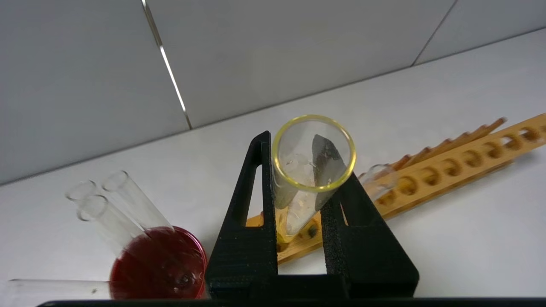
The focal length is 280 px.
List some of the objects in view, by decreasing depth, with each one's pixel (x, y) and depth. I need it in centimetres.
- wooden test tube rack: [430, 173], 30.2 cm
- red cup: [162, 263], 26.5 cm

